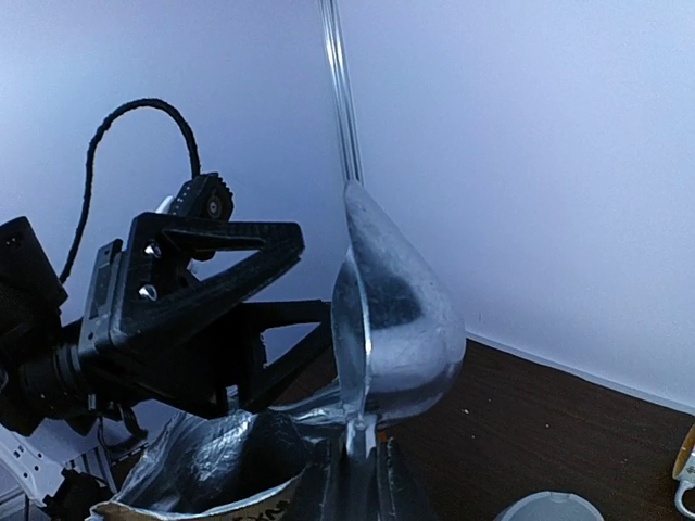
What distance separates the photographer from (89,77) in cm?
42.2

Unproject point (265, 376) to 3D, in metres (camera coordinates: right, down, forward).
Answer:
(-0.046, 0.062, 0.185)

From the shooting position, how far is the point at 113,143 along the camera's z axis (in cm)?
47.8

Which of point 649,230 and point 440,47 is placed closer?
point 649,230

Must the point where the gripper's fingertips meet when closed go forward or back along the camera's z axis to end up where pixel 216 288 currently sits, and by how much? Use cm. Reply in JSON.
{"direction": "forward", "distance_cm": 3.5}

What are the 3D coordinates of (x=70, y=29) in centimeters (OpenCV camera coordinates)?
(-43.6, -35.2, 37.4)

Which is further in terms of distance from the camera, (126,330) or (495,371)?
(495,371)

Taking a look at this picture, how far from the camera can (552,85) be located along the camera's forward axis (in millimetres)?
467

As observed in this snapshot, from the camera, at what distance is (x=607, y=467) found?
0.382 metres

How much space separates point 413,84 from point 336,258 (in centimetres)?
43.4

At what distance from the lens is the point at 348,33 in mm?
707

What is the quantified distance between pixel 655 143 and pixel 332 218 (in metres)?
0.667

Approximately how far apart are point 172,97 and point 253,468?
562mm

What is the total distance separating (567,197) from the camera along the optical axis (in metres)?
0.516

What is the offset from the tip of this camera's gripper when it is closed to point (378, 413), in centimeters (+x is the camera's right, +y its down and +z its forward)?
(0.5, -1.4, -0.2)

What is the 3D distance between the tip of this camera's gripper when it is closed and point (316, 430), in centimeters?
17.9

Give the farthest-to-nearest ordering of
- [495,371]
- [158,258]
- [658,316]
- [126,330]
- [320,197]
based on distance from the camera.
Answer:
1. [320,197]
2. [495,371]
3. [658,316]
4. [158,258]
5. [126,330]

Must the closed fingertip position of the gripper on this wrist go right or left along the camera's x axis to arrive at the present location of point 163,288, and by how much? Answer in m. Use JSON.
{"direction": "left", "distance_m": 0.081}

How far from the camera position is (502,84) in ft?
1.729

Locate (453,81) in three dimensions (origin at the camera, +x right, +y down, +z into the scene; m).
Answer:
(0.179, -0.314, 0.589)

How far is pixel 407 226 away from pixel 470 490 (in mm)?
539

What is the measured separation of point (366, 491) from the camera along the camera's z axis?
0.066 m

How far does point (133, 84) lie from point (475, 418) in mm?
774

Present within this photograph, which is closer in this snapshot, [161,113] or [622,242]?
[622,242]

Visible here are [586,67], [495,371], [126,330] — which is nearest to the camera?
[126,330]

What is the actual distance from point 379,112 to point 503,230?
0.353 meters

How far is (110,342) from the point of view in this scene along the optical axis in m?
0.112
